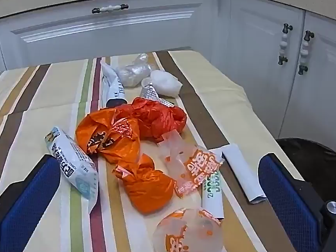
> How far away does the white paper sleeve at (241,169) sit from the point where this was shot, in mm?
235 mm
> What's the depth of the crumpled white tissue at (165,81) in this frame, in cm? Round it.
37 cm
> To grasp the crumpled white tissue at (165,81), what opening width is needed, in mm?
52 mm
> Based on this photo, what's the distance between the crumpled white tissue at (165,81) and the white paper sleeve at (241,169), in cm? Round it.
19 cm
